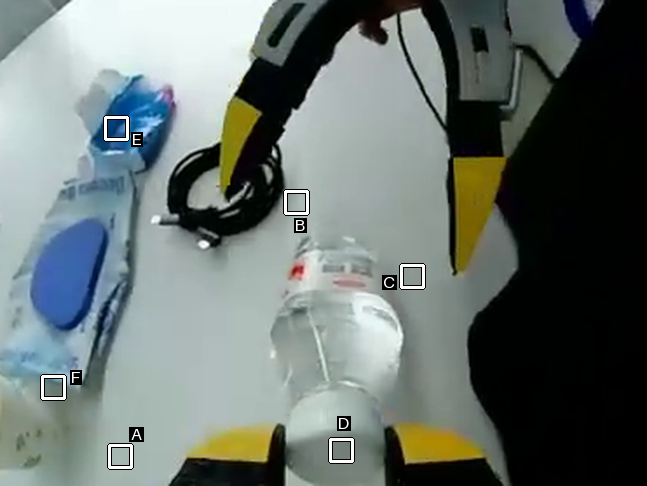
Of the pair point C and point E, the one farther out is point E.
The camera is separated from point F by 25 cm.
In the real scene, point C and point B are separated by 12 cm, point to point.
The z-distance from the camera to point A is 22 cm.
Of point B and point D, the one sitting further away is point B.
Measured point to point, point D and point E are 40 cm apart.
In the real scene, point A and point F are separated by 10 cm, point to point.
